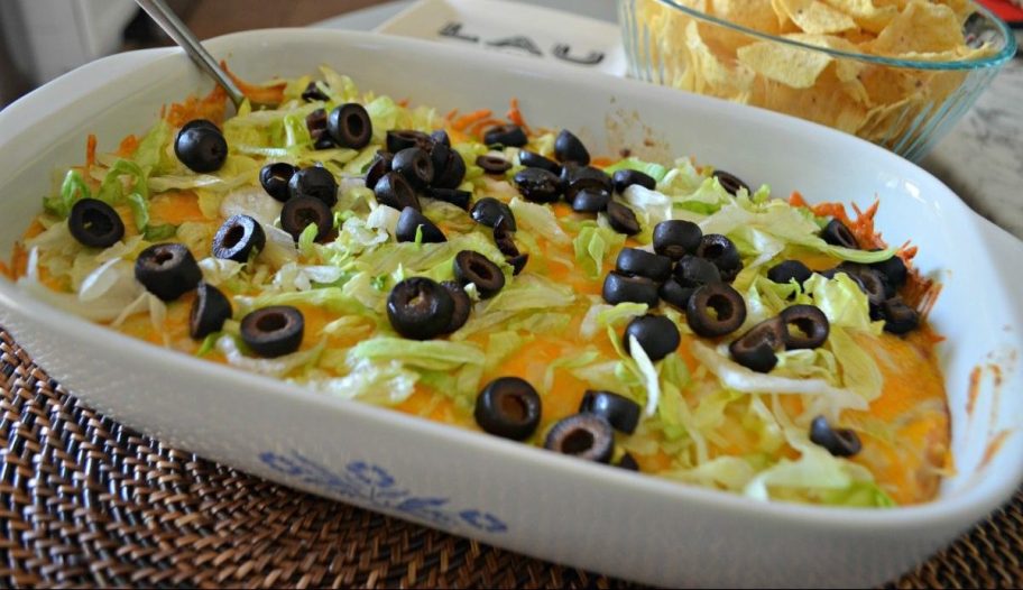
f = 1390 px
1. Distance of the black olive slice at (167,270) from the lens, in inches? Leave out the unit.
15.1
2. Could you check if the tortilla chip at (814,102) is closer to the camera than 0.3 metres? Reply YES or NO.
NO
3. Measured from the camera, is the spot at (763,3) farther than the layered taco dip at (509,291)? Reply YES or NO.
YES
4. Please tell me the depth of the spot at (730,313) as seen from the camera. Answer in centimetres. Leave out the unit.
39.9
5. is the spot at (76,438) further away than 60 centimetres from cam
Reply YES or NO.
NO
